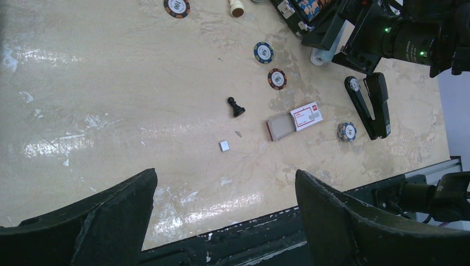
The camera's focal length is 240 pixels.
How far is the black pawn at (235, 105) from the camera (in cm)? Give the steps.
Physical size ≈ 3.3 cm
Edges: (231, 97), (240, 115)
Size in pixels = sqrt((240 - 231)^2 + (115 - 97)^2) = 20 px
Distance = focal length * physical size / size in pixels = 240 * 3.3 / 20 = 39.6 cm
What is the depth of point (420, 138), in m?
0.622
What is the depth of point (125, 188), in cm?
10.7
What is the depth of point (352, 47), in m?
0.371
